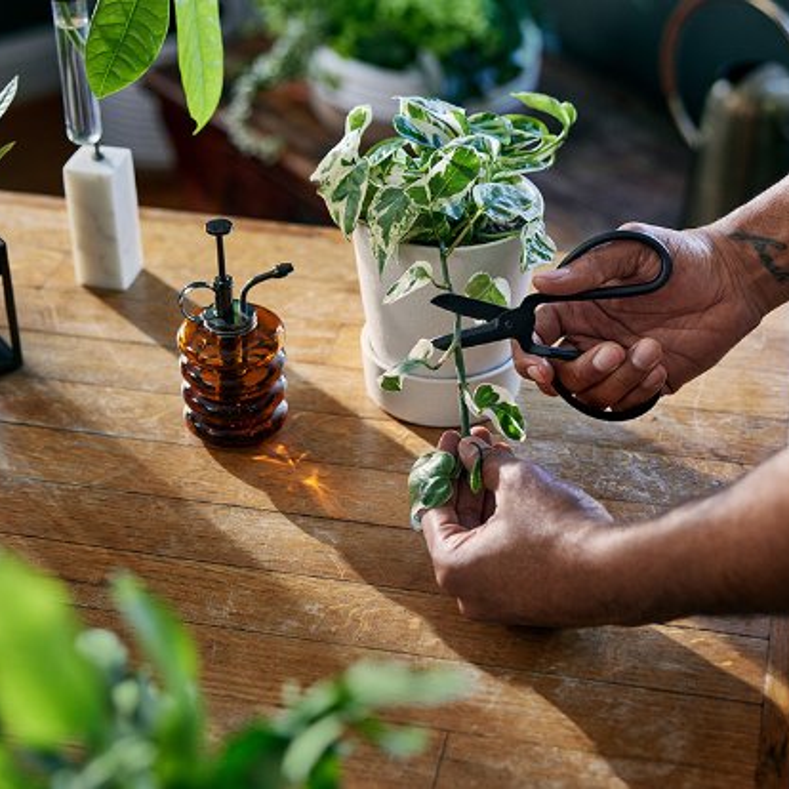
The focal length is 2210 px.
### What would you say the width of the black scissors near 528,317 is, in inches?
Close to 3.8 in.

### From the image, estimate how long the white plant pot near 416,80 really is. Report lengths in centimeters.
I'd say 25.3 cm.

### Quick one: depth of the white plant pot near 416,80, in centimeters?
It's about 240.3 cm away.

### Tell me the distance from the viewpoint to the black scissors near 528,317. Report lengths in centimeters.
Depth: 141.8 cm.

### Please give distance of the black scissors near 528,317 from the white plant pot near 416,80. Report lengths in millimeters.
Close to 1028 mm.

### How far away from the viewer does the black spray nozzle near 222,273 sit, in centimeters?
141.2 cm.

